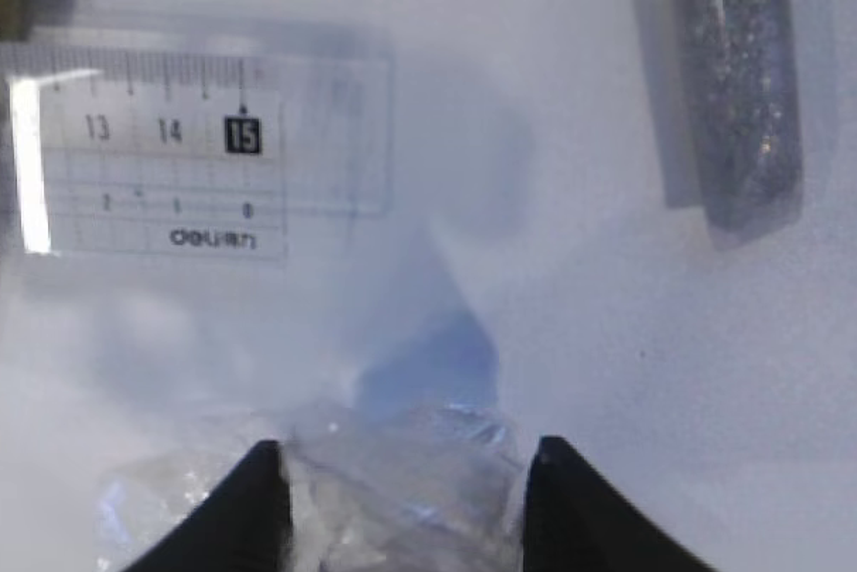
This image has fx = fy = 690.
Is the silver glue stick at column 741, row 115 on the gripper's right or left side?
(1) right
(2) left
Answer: 1
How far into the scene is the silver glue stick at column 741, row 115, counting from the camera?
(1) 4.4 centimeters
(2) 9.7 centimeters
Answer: 2
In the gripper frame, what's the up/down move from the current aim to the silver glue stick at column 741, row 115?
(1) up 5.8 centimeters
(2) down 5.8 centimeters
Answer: 1
